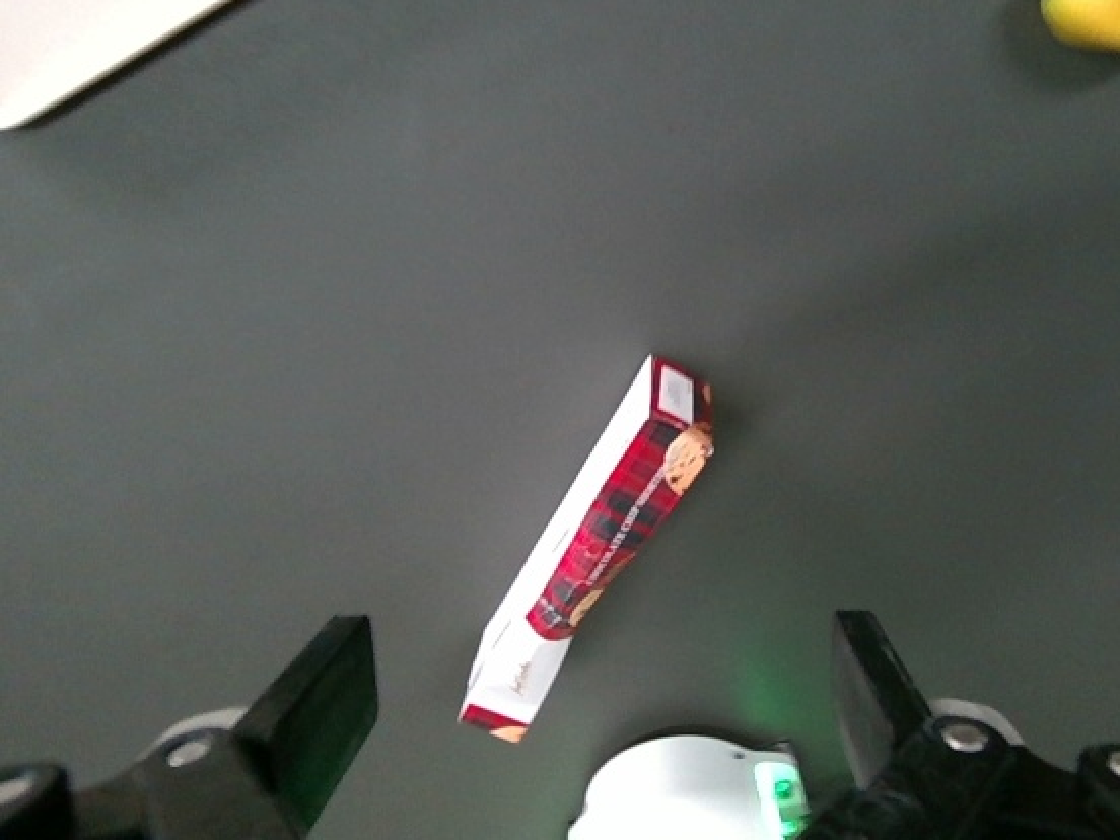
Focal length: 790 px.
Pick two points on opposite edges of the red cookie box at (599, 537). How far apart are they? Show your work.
Real size ≈ 24.7 cm
Opposite edges: (487, 728), (695, 378)
Size in the image = √((695 − 487)² + (728 − 378)²) = 407 px
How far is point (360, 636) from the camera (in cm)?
14.2
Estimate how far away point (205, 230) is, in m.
0.43
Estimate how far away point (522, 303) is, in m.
0.46
